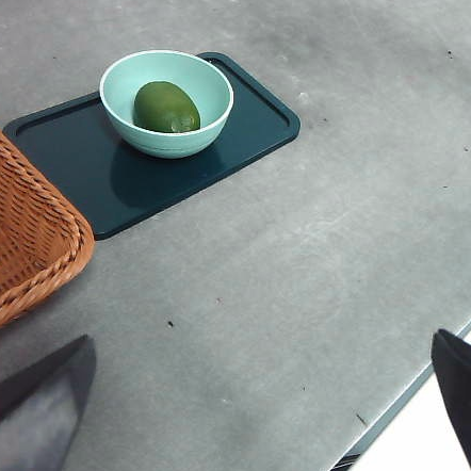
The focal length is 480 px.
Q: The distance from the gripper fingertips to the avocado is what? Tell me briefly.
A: Straight-line range from the fingertips to the avocado: 37.7 centimeters.
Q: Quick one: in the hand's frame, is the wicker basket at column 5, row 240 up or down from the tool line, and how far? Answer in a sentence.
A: The up/down offset of the wicker basket at column 5, row 240 from the tool axis, in the gripper's own frame, is 7.3 centimeters down.
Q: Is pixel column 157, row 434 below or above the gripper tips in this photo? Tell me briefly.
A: Pixel column 157, row 434 appears below the gripper tips in the photo.
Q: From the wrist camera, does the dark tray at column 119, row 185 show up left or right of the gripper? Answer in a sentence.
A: The dark tray lies to the gripper's left.
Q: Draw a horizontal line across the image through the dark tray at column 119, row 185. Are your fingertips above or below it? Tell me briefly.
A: The fingertips appear below the dark tray at column 119, row 185 in the image.
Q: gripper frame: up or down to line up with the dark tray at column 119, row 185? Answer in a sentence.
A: In the end effector's frame, pointing straight at the dark tray at column 119, row 185 requires the gripper to move down.
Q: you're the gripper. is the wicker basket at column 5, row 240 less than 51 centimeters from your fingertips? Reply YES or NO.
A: YES
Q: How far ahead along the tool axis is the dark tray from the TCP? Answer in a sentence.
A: In the gripper's forward direction, the gap from the tips to the dark tray measures 32.9 centimeters.
